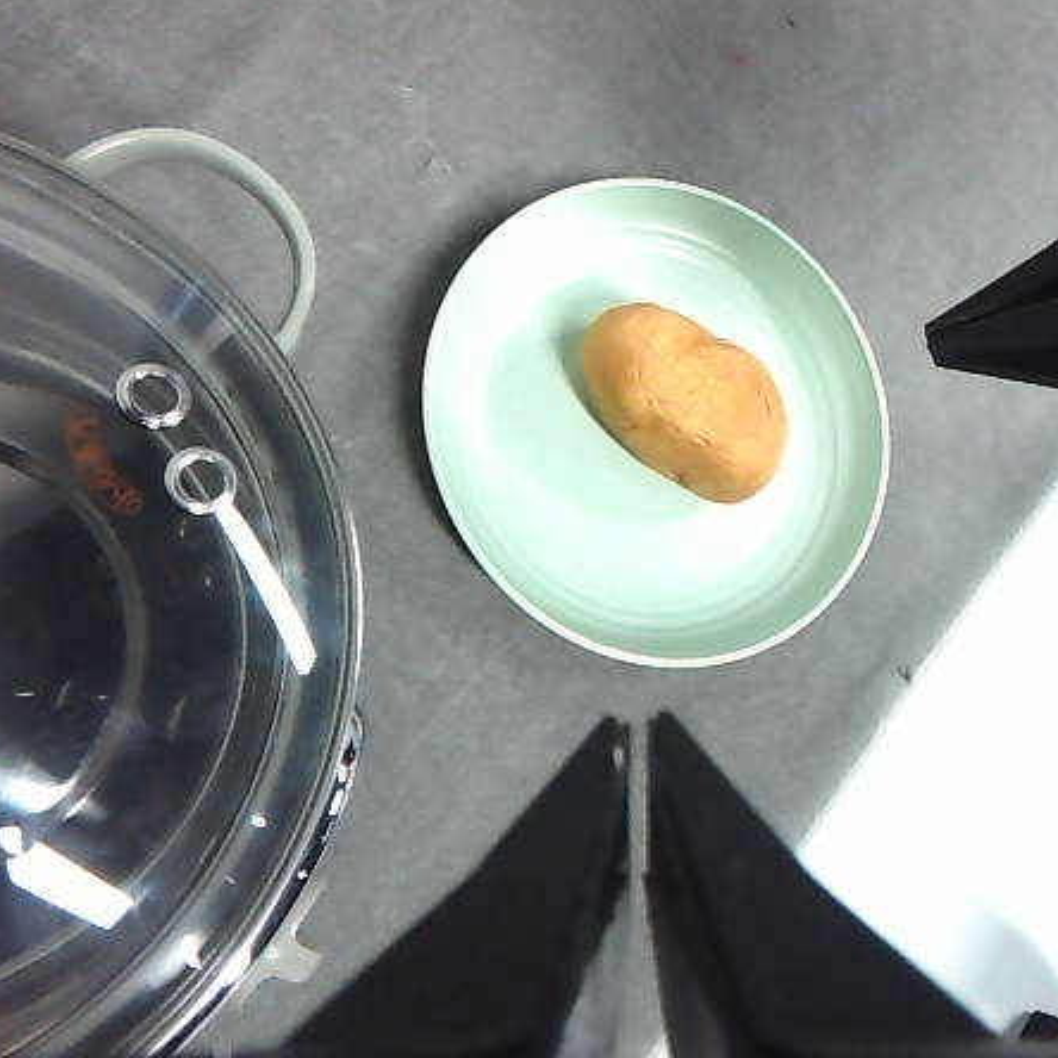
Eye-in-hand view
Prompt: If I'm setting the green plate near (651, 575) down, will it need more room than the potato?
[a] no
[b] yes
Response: [b] yes

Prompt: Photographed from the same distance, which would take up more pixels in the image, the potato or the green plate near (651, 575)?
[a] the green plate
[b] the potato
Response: [a] the green plate

